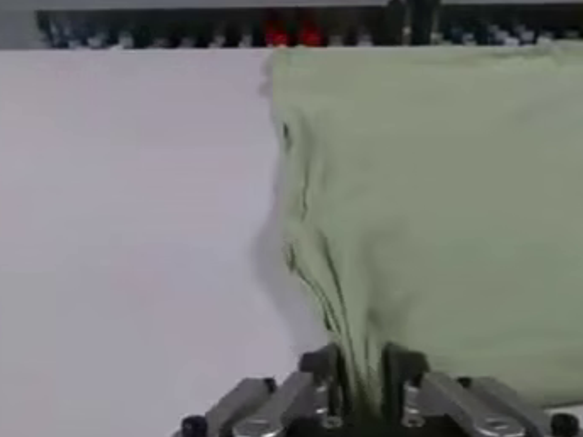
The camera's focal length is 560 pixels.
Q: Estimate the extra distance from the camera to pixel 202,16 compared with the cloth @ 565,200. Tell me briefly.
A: Approximately 1.119 m.
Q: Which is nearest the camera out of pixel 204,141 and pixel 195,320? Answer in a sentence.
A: That's pixel 195,320.
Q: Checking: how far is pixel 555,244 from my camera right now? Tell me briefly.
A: 0.345 m, roughly.
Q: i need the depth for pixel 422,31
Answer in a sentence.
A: Pixel 422,31 sits about 1.212 m away.
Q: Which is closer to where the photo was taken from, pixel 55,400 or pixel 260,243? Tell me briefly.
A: Pixel 55,400, by the look of it.
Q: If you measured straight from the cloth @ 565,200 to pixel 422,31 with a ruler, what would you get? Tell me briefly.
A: About 0.924 m.
